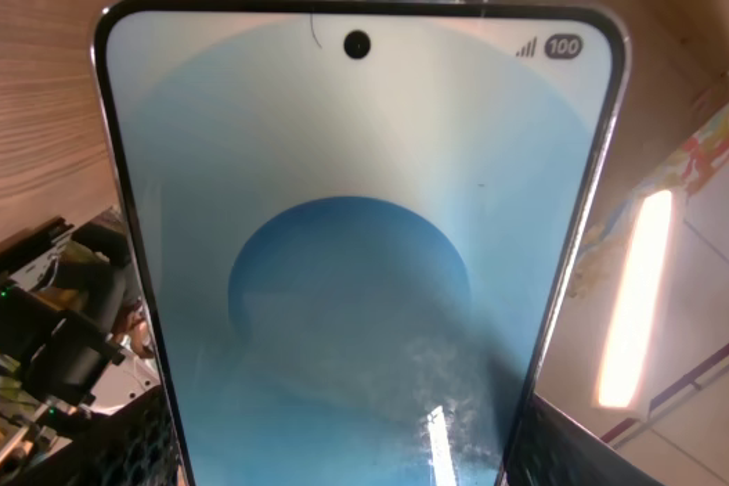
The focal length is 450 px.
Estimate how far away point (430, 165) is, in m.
0.068
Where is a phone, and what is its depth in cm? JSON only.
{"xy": [358, 143], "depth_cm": 6.7}
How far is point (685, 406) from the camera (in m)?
2.219
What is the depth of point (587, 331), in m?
2.516
